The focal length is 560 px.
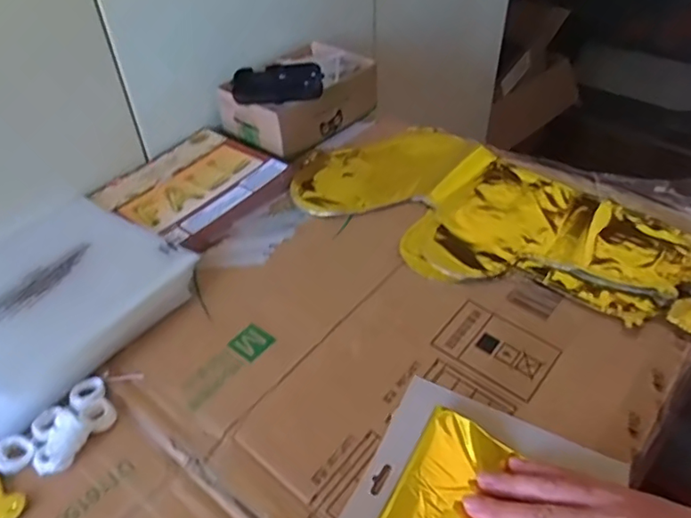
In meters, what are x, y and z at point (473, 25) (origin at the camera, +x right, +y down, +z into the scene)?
(0.331, -0.611, 1.487)

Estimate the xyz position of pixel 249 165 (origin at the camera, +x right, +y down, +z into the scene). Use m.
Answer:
(-0.120, -0.116, 0.686)

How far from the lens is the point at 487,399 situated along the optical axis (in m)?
0.463

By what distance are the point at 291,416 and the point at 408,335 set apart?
131 mm

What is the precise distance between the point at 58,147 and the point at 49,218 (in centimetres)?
11.2

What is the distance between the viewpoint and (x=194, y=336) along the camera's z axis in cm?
50.9

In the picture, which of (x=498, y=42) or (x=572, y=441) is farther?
(x=498, y=42)

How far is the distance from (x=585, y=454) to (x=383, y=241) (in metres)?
0.273

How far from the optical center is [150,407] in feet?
1.491

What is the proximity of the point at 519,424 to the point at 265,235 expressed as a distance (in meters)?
0.315

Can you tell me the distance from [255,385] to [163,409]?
78mm

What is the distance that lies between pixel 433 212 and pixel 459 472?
30.6 cm

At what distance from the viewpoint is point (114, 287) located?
0.522 m

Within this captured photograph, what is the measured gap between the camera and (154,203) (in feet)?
2.074

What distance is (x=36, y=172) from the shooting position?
2.175 feet

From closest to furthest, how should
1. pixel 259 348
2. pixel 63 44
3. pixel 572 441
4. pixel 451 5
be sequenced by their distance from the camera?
pixel 572 441 → pixel 259 348 → pixel 63 44 → pixel 451 5

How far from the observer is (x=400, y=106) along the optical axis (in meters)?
1.857

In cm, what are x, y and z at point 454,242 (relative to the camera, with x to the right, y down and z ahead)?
(11.2, -1.7, 58.5)

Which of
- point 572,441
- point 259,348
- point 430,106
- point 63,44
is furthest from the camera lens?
point 430,106

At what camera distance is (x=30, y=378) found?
449 millimetres

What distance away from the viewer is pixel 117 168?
0.699 metres

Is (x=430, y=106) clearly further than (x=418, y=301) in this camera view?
Yes

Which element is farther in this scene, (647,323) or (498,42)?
(498,42)
